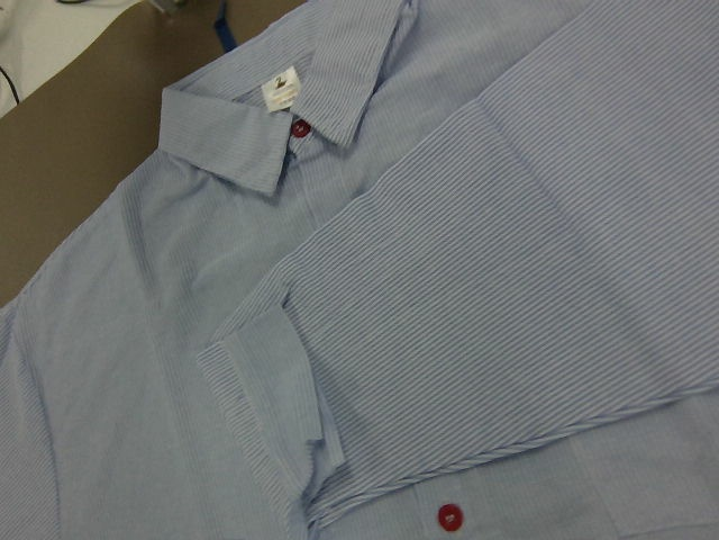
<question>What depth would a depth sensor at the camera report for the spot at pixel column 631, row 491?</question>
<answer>I'd estimate 23.1 centimetres.</answer>
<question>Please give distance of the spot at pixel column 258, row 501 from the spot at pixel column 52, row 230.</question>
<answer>That's roughly 26.0 centimetres.</answer>
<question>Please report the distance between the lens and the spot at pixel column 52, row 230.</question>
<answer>39.6 centimetres, roughly.</answer>
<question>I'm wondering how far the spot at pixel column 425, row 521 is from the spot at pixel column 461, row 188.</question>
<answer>It comes to 17.6 centimetres.</answer>
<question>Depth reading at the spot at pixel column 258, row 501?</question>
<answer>The depth is 29.9 centimetres.</answer>
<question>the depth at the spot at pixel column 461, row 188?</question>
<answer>About 28.6 centimetres from the camera.</answer>
